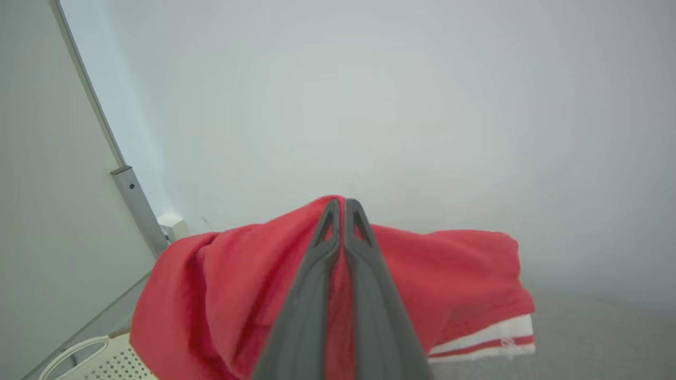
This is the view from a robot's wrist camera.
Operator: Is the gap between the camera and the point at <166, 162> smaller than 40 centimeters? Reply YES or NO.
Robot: NO.
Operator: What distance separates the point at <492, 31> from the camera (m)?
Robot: 0.303 meters.
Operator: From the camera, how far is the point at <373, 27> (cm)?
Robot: 35.2 centimeters.
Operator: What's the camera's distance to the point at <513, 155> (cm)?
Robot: 35.0 centimeters.
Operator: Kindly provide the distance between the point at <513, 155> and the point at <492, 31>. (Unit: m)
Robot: 0.163 meters.
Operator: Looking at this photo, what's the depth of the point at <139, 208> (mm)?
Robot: 622 millimeters.
